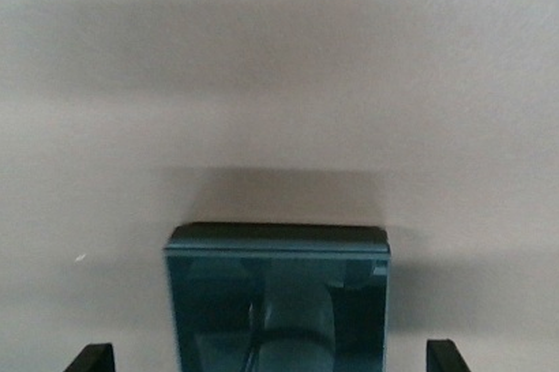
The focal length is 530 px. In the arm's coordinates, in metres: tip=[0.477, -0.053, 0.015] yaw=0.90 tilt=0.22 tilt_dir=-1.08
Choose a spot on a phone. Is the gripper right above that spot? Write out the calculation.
Phone: at (278, 335)
Spot straight below the gripper: (275, 332)
Offset right in the picture ≈ 0.001 m
Offset up in the picture ≈ -0.002 m
Picture right, in the arm's axes = (cos(yaw), sin(yaw)) = (cos(0.90), sin(0.90)) = (0.622, 0.783)
Picture up, in the arm's axes = (-sin(yaw), cos(yaw)) = (-0.783, 0.622)
Move = offset right * picture right + offset up * picture up = 0.001 * (0.622, 0.783) + (-0.002) * (-0.783, 0.622) = (0.002, 0.000) m
Goal = tip + move = (0.477, -0.053) + (0.002, 0.000) = (0.479, -0.053) m
Distance to move = sqrt(0.002^2 + 0.000^2) = 0.002 m
Lined up (within 0.02 m)? 0.002 < 0.02, so yes
